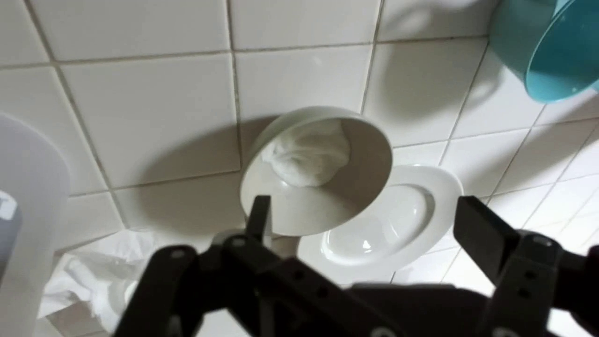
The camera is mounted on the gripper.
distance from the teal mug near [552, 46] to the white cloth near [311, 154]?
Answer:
About 0.228 metres, straight-line.
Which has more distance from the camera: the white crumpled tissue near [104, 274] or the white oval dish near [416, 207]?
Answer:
That would be the white oval dish.
